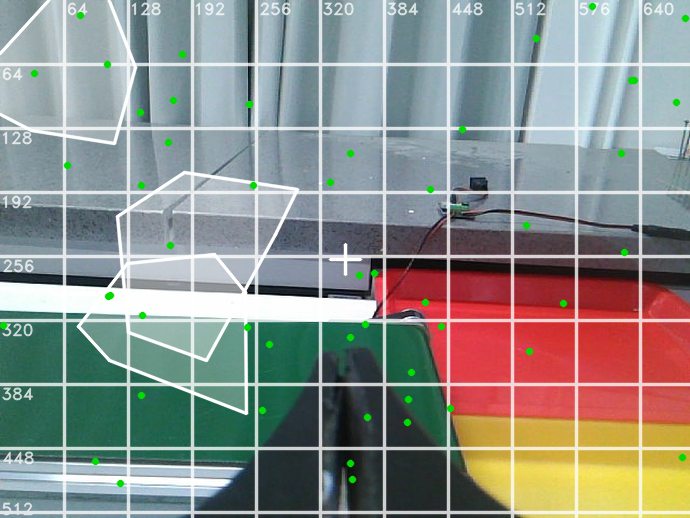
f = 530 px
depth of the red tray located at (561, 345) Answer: 52.6 cm
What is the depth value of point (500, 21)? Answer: 115.9 cm
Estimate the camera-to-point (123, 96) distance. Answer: 121.5 cm
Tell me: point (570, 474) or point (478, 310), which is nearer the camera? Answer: point (570, 474)
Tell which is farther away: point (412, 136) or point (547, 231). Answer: point (412, 136)
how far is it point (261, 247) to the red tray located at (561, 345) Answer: 32.3 cm
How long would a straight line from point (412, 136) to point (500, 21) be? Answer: 30.4 cm
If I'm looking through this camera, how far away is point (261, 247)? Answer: 58.0 cm
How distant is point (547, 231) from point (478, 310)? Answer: 11.2 cm
